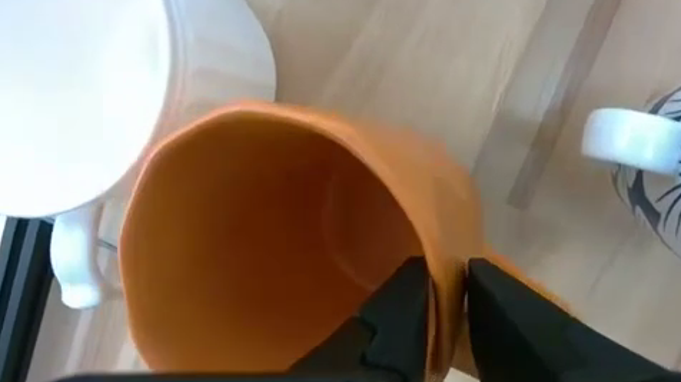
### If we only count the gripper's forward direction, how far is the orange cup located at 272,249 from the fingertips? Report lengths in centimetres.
about 5.0 centimeters

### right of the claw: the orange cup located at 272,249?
no

